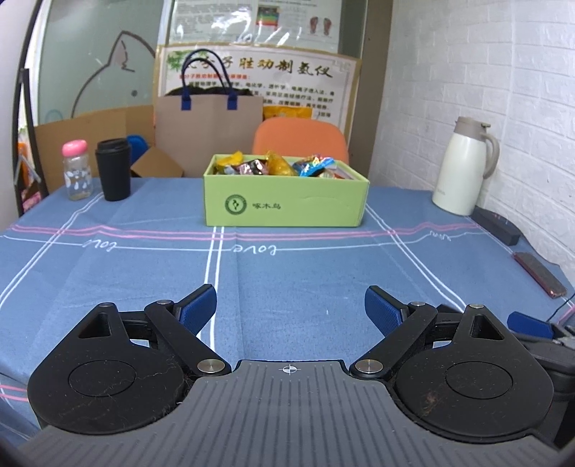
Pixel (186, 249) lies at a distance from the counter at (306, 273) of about 17.6 centimetres.
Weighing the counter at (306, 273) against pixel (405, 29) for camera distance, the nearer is the counter at (306, 273).
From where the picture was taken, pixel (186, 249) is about 37.0 centimetres away.
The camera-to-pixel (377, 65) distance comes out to 111.4 centimetres.
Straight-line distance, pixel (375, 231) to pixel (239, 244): 25.0 centimetres.
